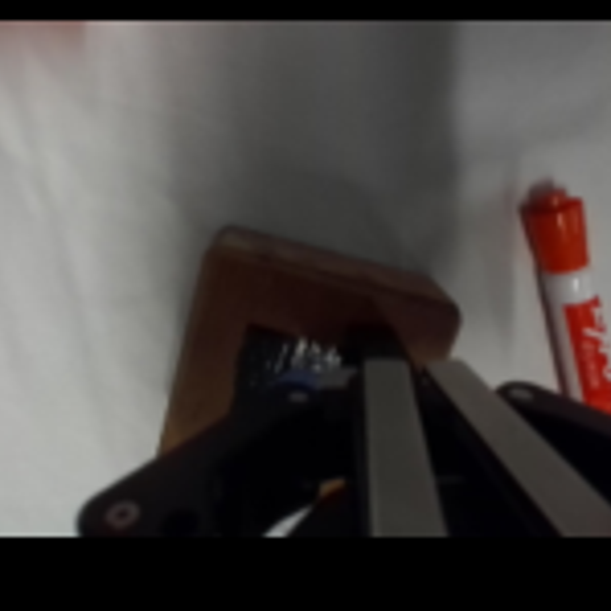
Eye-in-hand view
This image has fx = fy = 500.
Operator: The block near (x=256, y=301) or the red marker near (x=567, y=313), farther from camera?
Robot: The red marker
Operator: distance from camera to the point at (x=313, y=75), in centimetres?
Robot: 17.2 centimetres
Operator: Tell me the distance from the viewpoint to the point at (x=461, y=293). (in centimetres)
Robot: 20.1 centimetres
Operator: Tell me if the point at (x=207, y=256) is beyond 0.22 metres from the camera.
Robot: No
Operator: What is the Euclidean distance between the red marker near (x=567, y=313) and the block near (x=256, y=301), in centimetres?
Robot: 12.1 centimetres
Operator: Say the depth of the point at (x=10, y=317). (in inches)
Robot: 7.7 inches
